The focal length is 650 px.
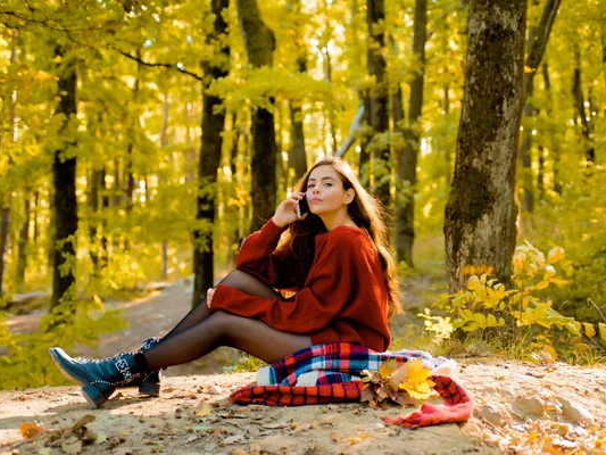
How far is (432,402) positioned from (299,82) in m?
6.00

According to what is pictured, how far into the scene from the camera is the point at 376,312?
381cm

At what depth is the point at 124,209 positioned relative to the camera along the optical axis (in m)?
12.6

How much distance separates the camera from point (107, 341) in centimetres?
1318

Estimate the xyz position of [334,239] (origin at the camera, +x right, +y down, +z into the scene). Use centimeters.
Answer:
(19, 7, 384)

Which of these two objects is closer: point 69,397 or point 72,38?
point 69,397

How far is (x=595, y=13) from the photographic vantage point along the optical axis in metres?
12.7

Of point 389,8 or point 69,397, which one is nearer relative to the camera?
point 69,397

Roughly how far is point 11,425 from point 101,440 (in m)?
0.68

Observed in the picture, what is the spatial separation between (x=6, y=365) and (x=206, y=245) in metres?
4.05

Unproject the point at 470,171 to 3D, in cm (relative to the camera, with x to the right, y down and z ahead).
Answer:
(141, -48, 547)

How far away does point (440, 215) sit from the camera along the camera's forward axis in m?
22.4

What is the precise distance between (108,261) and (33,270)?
20975 millimetres

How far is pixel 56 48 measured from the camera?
33.2 feet

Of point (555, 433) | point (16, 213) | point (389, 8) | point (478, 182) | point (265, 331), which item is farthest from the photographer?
point (16, 213)

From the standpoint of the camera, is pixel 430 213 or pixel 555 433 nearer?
pixel 555 433

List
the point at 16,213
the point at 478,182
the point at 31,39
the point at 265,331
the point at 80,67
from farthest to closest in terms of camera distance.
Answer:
the point at 16,213 → the point at 80,67 → the point at 31,39 → the point at 478,182 → the point at 265,331

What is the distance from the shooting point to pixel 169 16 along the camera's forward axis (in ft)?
26.7

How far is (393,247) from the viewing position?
53.8ft

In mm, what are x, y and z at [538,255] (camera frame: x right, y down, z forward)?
(1586, 188, 4343)

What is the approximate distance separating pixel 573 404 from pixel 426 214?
76.0 ft

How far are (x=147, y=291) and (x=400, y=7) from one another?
1049cm

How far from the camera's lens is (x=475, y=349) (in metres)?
5.10
